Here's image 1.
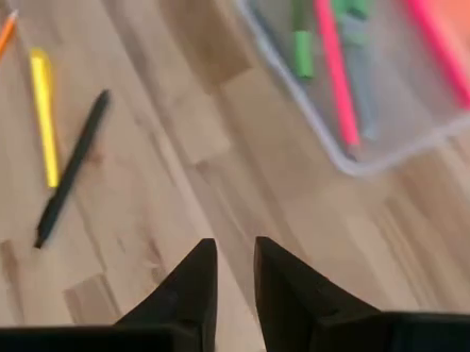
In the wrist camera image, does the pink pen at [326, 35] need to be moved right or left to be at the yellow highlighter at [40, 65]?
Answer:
left
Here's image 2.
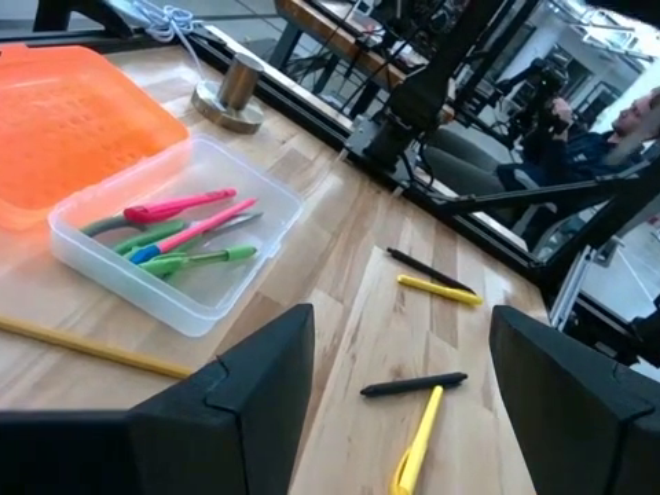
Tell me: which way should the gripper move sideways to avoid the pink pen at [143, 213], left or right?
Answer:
right
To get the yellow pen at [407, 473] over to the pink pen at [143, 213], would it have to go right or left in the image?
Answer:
left
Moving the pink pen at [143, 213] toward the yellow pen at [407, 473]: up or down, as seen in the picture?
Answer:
down
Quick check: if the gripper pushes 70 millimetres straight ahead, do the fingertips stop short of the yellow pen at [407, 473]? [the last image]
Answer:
yes
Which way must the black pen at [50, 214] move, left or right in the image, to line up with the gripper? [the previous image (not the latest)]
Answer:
right
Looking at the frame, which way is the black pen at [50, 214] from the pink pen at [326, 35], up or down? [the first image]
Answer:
down
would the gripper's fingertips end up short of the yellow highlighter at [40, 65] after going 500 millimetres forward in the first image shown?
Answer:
no
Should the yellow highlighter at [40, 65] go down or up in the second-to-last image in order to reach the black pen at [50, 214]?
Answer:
down
